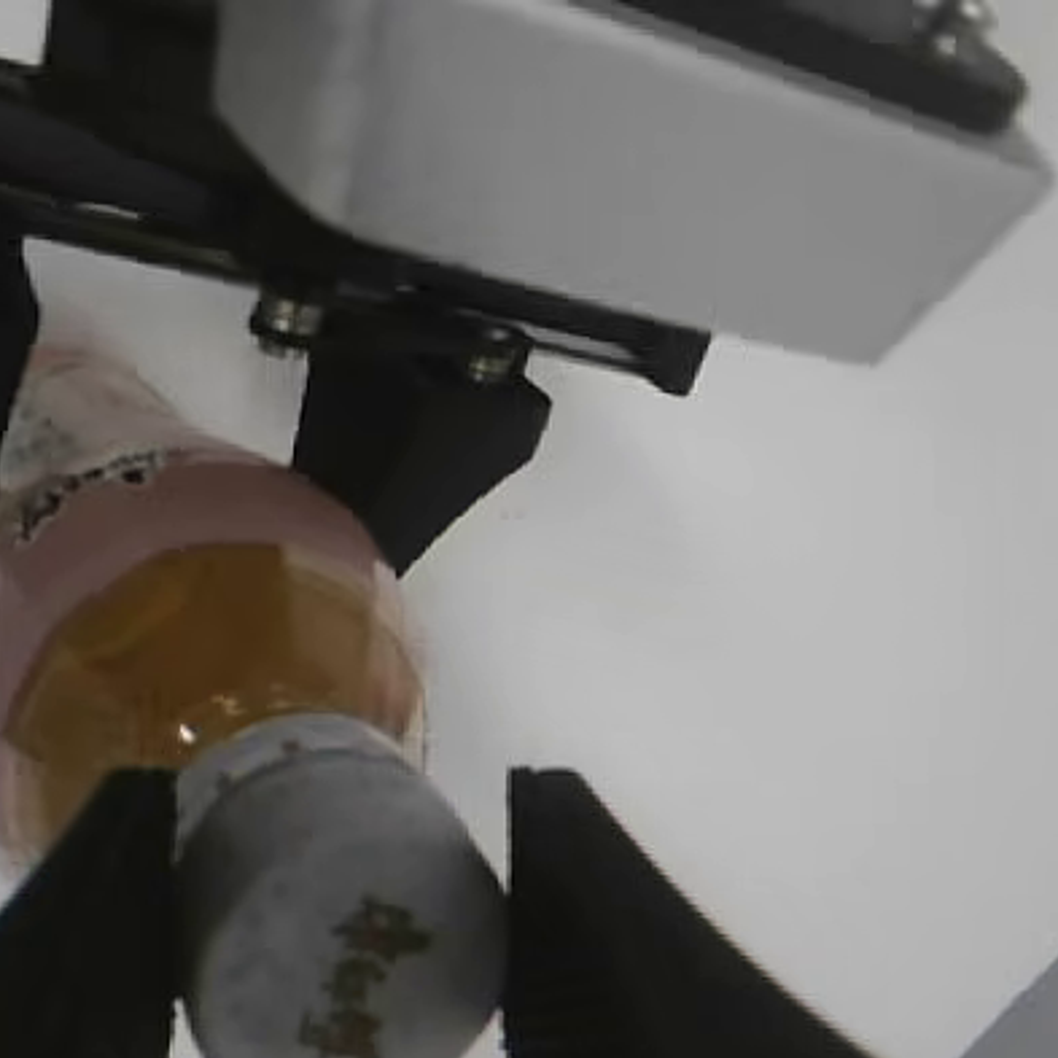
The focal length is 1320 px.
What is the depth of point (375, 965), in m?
0.11
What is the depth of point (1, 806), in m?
0.14
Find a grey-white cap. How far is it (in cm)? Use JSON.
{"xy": [343, 916], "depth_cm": 10.7}
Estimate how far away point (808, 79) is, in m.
0.10
